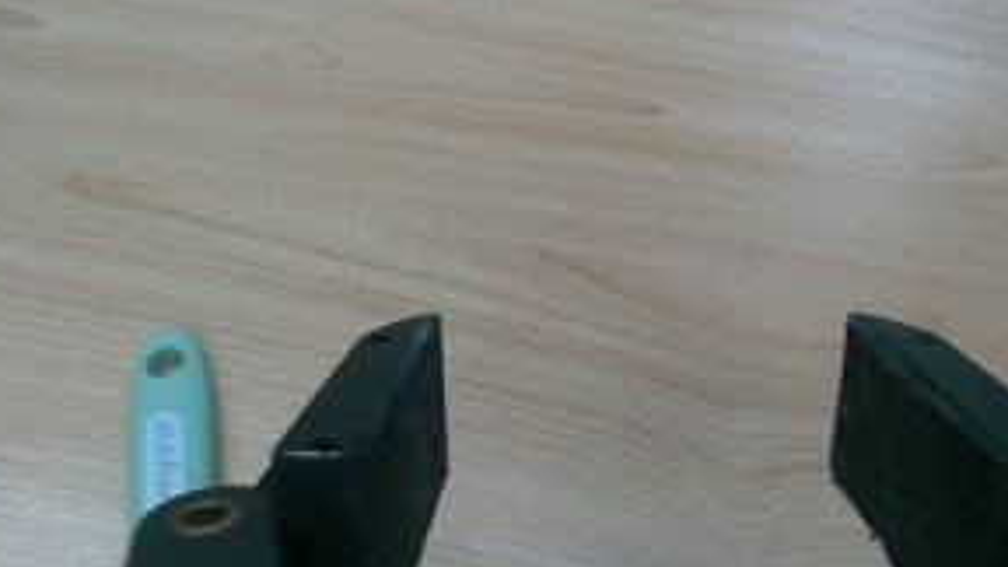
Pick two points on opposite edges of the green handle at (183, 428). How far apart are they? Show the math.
Physical span ≈ 1.6 cm
Edges: (127, 428), (215, 428)
Apparent span = 215 - 127 = 88 px
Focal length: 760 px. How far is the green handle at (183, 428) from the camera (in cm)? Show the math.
Distance from the camera = focal length × physical span / apparent span = 760 × 1.6 / 88 = 13.8 cm
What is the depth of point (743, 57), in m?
0.231
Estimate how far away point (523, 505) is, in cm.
15.0
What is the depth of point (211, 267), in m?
0.173
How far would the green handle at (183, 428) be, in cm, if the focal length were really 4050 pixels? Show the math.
Distance from the camera = focal length × physical span / apparent span = 4050 × 1.6 / 88 = 73.6 cm
